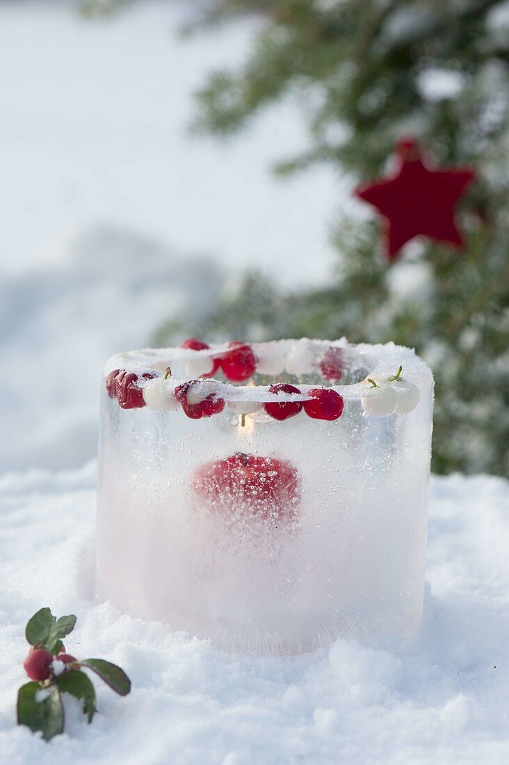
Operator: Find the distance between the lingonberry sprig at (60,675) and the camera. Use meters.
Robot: roughly 0.514m
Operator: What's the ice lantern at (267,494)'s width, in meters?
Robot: roughly 0.149m
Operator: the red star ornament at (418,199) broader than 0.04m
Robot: yes
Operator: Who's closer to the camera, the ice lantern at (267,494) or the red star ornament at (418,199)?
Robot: the ice lantern
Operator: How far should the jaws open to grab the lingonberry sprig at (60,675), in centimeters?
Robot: roughly 5.0cm
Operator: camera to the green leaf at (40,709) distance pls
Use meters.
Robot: roughly 0.502m
